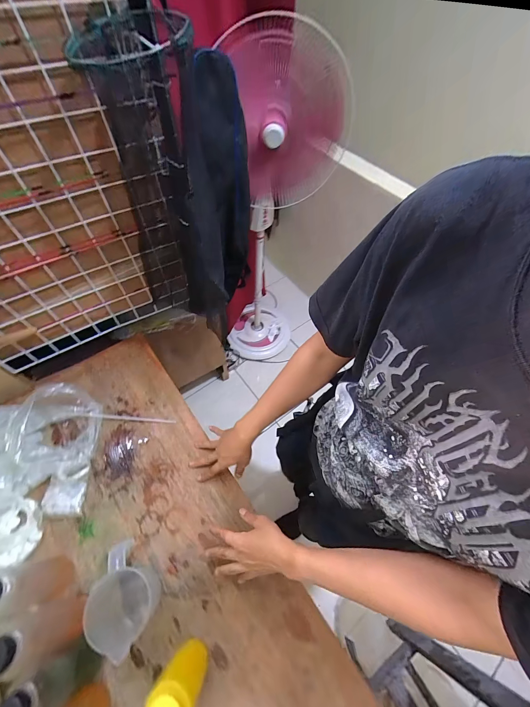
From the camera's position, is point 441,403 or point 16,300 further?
point 16,300

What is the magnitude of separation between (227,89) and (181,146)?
18.9 centimetres

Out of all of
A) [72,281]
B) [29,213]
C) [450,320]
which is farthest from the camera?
[72,281]

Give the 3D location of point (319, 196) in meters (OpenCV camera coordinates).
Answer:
(0.248, -0.721, 1.281)

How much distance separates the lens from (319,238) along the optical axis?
157.3 cm

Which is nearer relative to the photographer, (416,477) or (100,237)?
(416,477)

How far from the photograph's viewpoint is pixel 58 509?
1.941ft

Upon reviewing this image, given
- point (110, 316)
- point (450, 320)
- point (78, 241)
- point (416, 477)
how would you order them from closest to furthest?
point (450, 320), point (416, 477), point (78, 241), point (110, 316)

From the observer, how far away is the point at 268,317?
5.660 feet

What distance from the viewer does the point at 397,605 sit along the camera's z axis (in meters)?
0.351

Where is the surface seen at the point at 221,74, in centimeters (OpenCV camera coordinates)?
(-8.1, -51.8, 51.3)

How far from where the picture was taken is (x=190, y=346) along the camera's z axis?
1.097 m

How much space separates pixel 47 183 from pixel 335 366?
622 millimetres

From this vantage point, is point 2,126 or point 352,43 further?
point 352,43

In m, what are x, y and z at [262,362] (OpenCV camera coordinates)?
(-0.016, 0.053, 1.641)

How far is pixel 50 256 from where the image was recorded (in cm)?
60.1

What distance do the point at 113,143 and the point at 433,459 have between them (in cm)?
72.0

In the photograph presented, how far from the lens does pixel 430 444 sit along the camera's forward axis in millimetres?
272

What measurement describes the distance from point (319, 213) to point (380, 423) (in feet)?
4.336

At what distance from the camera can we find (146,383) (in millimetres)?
759

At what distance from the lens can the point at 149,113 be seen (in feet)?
1.679

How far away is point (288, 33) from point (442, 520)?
37.45 inches

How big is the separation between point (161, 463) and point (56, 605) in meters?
0.275
